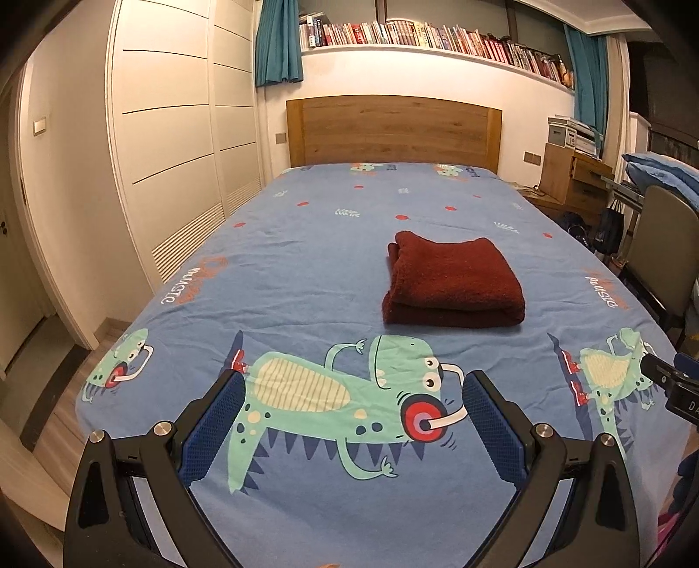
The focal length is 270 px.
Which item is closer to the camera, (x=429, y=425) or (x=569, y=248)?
(x=429, y=425)

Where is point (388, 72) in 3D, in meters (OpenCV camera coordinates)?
(0.279, -1.620, 1.459)

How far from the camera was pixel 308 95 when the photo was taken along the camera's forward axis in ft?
5.373

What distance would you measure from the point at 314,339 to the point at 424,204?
30.34 inches

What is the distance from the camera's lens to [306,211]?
0.931 meters

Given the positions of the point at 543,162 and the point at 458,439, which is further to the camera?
the point at 543,162

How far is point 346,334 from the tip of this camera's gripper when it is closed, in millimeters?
291

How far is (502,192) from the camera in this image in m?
1.222

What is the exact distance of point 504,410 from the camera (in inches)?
2.98

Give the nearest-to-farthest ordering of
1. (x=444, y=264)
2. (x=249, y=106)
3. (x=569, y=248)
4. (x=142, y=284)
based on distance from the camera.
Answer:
1. (x=444, y=264)
2. (x=569, y=248)
3. (x=142, y=284)
4. (x=249, y=106)

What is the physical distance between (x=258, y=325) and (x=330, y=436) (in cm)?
23.5

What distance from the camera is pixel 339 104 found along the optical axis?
5.295 ft

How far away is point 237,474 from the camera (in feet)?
0.791

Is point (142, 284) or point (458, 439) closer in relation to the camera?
point (458, 439)

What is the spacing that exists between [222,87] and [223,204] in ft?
2.592

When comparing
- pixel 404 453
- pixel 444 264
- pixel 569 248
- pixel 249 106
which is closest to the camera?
pixel 404 453

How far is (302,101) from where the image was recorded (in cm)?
161.9

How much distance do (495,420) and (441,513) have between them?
232mm

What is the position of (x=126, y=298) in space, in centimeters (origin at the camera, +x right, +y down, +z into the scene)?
(-107.7, 2.4, 95.6)

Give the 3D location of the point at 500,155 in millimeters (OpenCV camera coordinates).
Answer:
(1191, -1098, 1683)

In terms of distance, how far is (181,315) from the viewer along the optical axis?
47.6 centimetres

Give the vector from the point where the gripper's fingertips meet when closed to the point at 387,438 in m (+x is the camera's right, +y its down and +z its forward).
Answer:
(0.044, 0.136, 0.151)

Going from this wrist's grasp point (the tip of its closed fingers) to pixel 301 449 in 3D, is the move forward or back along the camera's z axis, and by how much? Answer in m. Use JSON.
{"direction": "forward", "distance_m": 0.142}

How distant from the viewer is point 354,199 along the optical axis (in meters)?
1.017

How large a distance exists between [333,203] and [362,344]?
0.719 m

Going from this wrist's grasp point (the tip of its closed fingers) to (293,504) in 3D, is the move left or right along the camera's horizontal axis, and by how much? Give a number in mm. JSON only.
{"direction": "left", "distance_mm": 61}

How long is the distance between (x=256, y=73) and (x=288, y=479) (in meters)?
2.387
